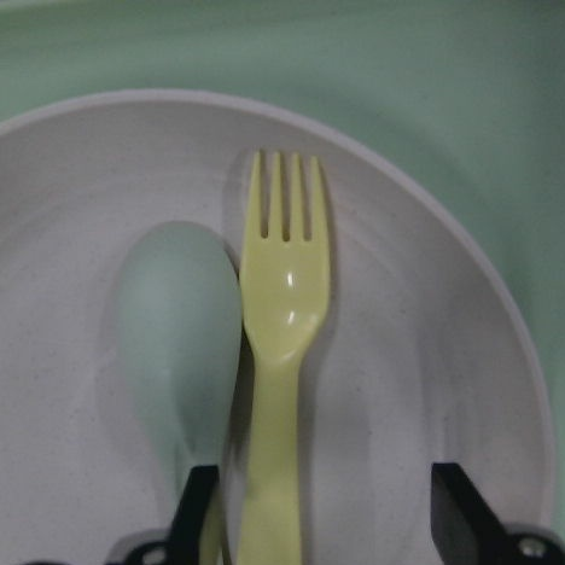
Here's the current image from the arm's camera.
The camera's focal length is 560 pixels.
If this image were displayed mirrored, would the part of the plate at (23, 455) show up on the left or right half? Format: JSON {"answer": "right"}
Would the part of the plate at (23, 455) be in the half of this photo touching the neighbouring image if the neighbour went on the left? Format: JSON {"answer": "yes"}
